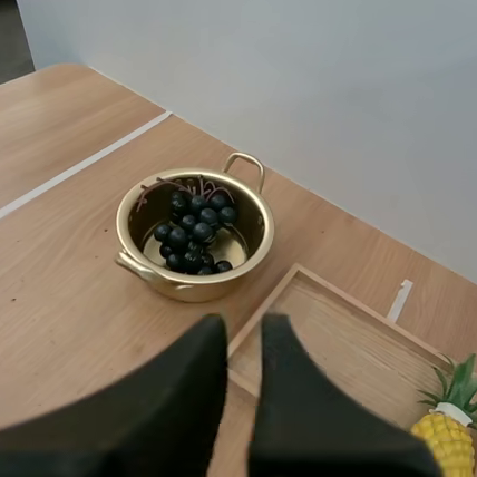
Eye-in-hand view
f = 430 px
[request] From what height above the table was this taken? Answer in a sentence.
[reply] The camera is 0.421 metres above the table.
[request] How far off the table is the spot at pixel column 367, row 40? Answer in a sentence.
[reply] Measured up from the table, the spot at pixel column 367, row 40 is at 0.236 metres.
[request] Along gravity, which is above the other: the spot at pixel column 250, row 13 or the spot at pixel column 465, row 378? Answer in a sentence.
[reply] Of the spot at pixel column 250, row 13 and the spot at pixel column 465, row 378, the spot at pixel column 250, row 13 is higher.
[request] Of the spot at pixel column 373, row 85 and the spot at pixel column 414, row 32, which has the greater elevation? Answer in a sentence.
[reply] The one that's higher is the spot at pixel column 414, row 32.
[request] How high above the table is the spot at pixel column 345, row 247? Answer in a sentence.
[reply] Relative to the table, the height of the spot at pixel column 345, row 247 is 0.000 metres.
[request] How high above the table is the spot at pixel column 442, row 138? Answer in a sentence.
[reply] Relative to the table, the height of the spot at pixel column 442, row 138 is 0.170 metres.
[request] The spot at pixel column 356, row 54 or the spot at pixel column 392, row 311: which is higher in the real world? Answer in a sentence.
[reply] The one that's higher is the spot at pixel column 356, row 54.
